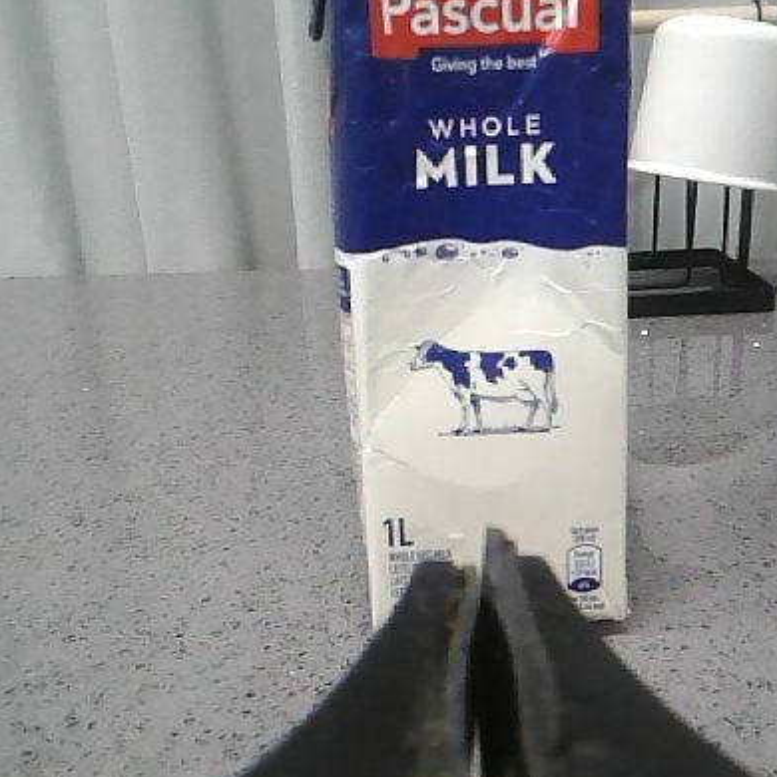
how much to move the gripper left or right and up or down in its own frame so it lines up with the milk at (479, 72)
You'd move 3 mm to the right and 62 mm up.
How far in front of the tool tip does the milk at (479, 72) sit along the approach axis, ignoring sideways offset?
That'd be 155 mm.
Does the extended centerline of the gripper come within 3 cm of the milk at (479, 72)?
No.
